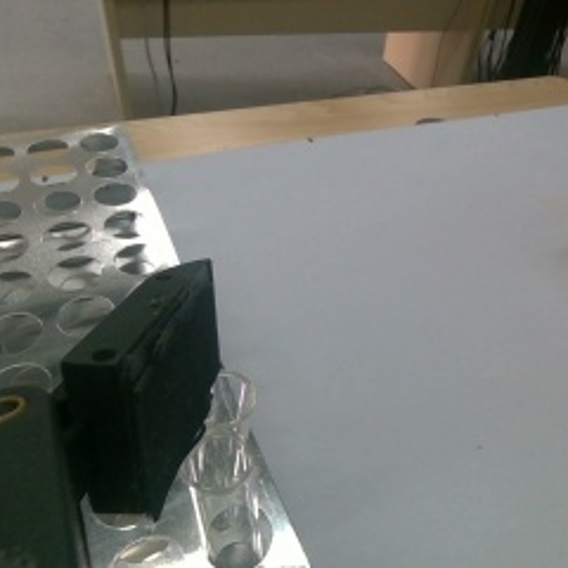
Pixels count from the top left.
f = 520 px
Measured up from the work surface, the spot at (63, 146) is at 7.1 centimetres.
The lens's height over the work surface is 22.3 centimetres.
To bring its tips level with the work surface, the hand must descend 13.8 centimetres.
